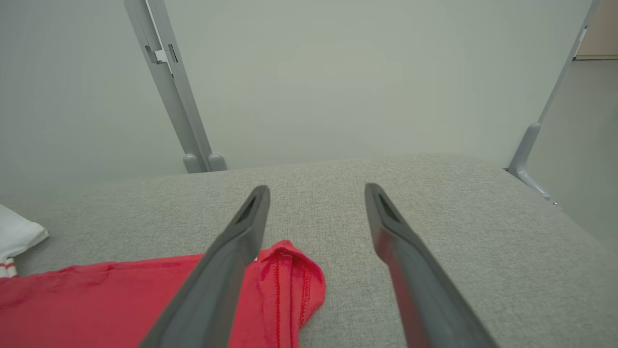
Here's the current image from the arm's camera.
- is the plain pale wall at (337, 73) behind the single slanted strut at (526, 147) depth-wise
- No
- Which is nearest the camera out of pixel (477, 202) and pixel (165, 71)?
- In this photo, of pixel (477, 202) and pixel (165, 71), the one closer to the camera is pixel (477, 202).
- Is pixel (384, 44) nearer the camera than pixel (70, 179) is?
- Yes
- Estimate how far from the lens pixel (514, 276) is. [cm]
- The depth of pixel (514, 276) is 18.6 cm.
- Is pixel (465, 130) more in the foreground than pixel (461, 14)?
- No
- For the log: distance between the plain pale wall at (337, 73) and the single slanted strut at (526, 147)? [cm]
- distance from the plain pale wall at (337, 73) to the single slanted strut at (526, 147) is roughly 65.1 cm
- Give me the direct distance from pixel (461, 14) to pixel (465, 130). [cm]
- A straight line from pixel (461, 14) to pixel (465, 130) would be 30.3 cm long.
